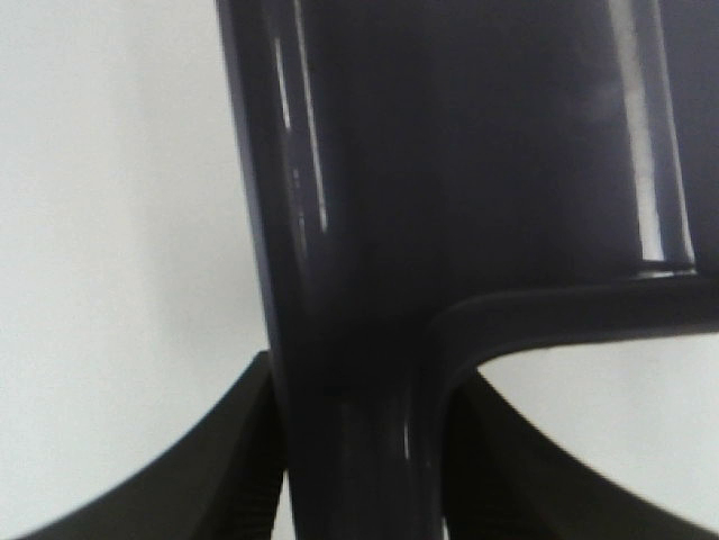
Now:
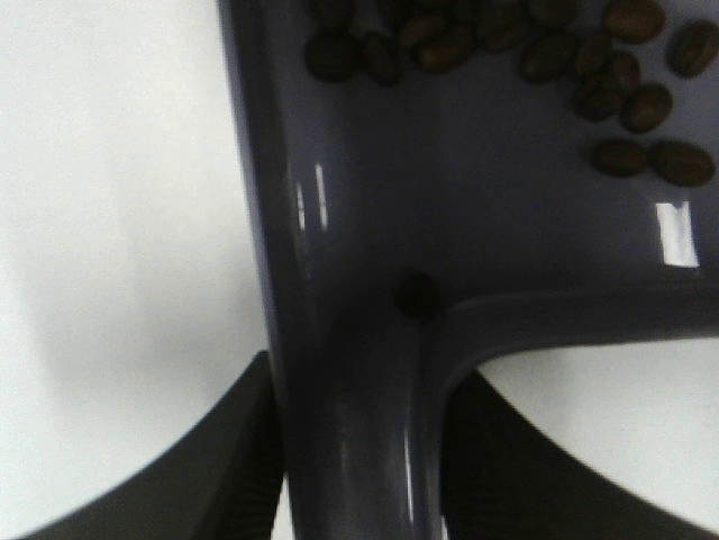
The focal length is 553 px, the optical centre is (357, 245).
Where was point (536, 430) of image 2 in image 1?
on the gripper
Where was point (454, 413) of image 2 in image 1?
on the gripper
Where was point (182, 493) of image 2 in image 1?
on the gripper
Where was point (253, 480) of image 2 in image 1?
on the gripper
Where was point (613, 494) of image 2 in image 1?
on the gripper
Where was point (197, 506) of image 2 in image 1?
on the gripper
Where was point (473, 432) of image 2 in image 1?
on the gripper
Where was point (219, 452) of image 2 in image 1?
on the gripper
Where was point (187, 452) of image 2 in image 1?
on the gripper
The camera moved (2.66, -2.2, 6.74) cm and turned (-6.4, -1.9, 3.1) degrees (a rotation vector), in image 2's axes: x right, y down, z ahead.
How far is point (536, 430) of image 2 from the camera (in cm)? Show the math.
Same point in image 1: it moves with the camera, so can't triangulate
Estimated depth ≈ 8.4 cm
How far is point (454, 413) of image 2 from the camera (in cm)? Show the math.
Same point in image 1: it moves with the camera, so can't triangulate
Estimated depth ≈ 9.8 cm
